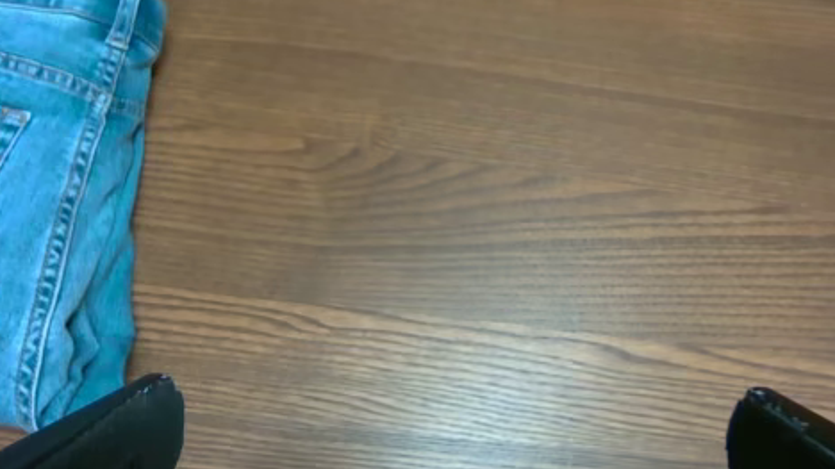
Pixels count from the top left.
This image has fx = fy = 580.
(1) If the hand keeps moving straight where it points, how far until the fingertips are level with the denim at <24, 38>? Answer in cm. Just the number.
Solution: 30.2
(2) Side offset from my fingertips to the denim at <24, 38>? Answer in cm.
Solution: 27.8 left
